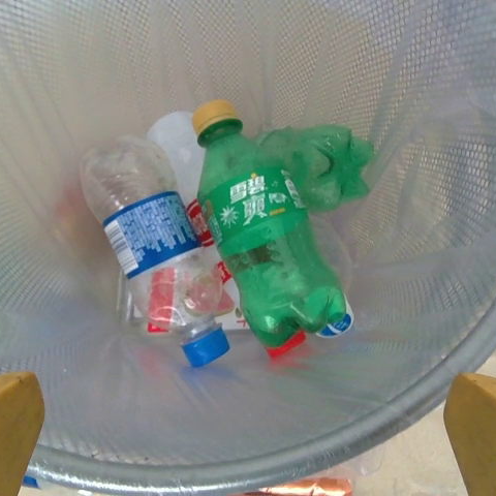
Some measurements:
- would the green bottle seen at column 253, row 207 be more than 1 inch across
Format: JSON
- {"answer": true}
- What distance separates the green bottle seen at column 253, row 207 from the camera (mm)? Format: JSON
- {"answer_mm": 229}
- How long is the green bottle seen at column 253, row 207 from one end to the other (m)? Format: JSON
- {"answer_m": 0.156}
